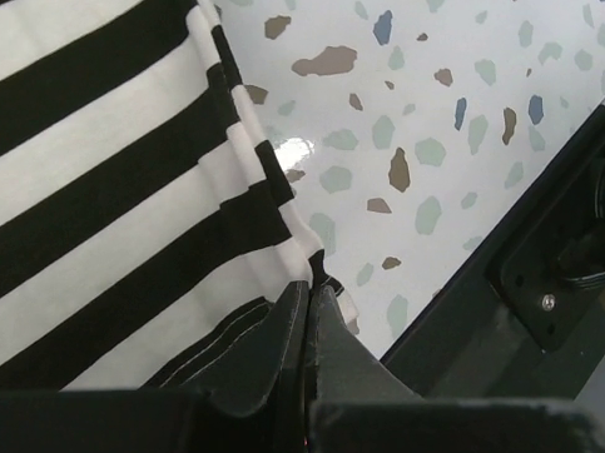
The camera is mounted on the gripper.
| distance from camera to the spot at pixel (426, 210) (inches) | 9.3 |
| distance from camera to the spot at pixel (50, 235) (inches) | 6.8 |
| distance from camera to the spot at pixel (16, 239) (inches) | 6.7 |
| estimated depth of the spot at pixel (184, 366) (inches) | 7.6 |
| farther object (the spot at pixel (60, 300) | the spot at pixel (440, 106)) | spot at pixel (440, 106) |
| the spot at pixel (586, 290) z distance from camera (inches) | 10.7 |
| distance from the spot at pixel (16, 239) to the spot at pixel (586, 290) (inches) | 11.1 |
